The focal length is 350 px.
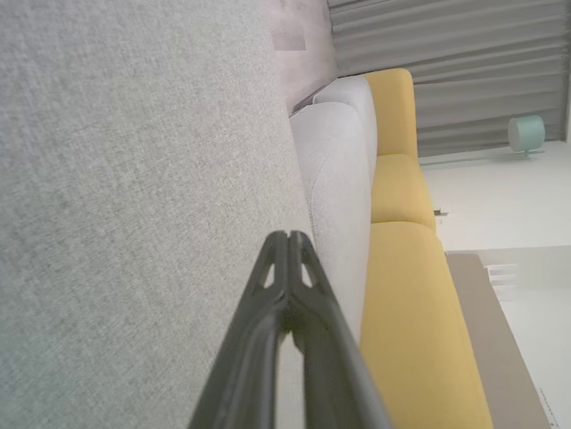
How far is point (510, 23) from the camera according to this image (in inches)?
119.48

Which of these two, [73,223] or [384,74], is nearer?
[73,223]

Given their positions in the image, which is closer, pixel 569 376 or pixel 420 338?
pixel 420 338

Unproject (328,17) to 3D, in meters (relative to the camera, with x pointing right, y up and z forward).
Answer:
(0.401, 1.819, 3.197)

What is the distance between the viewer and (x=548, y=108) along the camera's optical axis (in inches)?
127.14

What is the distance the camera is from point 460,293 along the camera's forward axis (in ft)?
5.41

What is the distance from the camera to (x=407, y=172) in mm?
2333

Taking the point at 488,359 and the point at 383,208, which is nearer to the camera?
the point at 488,359

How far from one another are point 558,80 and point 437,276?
3032 mm

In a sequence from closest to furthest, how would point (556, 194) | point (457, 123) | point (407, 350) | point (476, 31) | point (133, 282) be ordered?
point (133, 282) → point (407, 350) → point (556, 194) → point (476, 31) → point (457, 123)

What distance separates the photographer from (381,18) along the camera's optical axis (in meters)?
3.26

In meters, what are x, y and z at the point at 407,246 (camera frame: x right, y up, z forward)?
(0.525, -0.136, 1.510)

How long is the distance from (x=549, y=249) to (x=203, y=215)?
2166 millimetres

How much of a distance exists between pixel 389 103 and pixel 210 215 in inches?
109.06

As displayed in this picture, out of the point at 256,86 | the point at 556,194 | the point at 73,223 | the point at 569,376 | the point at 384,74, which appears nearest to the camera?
the point at 73,223

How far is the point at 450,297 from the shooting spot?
1.20 meters

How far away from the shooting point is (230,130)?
0.834ft

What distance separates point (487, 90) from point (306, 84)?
217.4cm

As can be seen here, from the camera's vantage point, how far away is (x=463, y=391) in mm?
859

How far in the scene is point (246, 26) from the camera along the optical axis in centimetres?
31.5

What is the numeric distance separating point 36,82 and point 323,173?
65.3 cm

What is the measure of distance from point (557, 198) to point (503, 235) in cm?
64.9

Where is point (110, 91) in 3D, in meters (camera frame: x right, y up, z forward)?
(-0.077, 0.055, 0.153)
